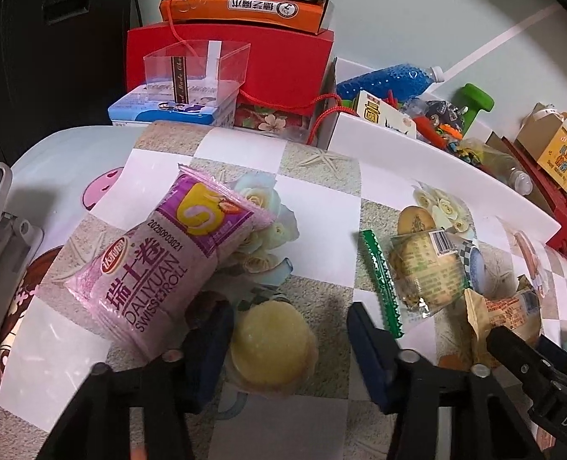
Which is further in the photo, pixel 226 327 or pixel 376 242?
pixel 376 242

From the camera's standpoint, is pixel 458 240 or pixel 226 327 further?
pixel 458 240

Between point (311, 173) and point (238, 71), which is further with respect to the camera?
point (238, 71)

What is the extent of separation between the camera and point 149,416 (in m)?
0.046

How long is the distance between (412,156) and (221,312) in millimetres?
221

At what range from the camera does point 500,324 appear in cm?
11.3

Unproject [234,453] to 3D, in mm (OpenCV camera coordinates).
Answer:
(-23, 98, 80)

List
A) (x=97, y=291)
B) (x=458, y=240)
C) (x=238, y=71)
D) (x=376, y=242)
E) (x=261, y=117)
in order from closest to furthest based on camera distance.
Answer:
(x=97, y=291) → (x=376, y=242) → (x=458, y=240) → (x=238, y=71) → (x=261, y=117)

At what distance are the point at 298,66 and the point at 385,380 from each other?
330 millimetres

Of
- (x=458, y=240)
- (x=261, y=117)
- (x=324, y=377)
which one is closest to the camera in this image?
(x=324, y=377)

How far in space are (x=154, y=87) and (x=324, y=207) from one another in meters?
0.231

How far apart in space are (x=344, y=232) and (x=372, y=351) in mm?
93

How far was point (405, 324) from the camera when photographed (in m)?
0.134

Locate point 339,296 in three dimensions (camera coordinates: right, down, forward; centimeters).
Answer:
(3.2, 3.8, 14.1)

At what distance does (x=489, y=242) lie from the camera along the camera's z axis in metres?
0.185

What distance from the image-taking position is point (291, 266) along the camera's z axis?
14.6 centimetres

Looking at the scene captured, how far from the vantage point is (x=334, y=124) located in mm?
221

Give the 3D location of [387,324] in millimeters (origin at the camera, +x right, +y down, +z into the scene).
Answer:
(60, 54, 133)

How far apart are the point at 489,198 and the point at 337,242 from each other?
222mm

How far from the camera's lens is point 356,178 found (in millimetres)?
184

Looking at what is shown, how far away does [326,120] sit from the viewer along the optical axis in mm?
232

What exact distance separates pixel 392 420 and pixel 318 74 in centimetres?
34.8

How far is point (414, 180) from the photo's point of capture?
21.0cm
